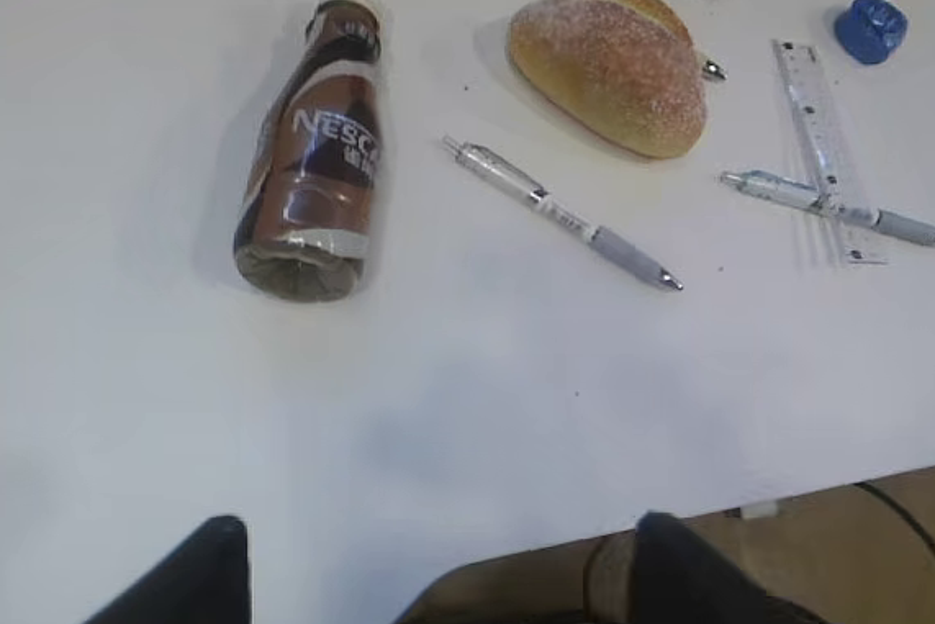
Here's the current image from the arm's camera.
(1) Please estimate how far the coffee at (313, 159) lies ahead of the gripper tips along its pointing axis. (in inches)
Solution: For the fingertips to be even with the coffee at (313, 159), the arm must advance 10 inches.
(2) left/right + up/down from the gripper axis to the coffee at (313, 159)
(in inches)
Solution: Aligning the claw with the coffee at (313, 159) in the end effector's frame takes 2 inches to the left and 1 inch up.
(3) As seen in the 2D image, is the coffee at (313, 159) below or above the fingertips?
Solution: In the 2D image, the coffee at (313, 159) is above the fingertips.
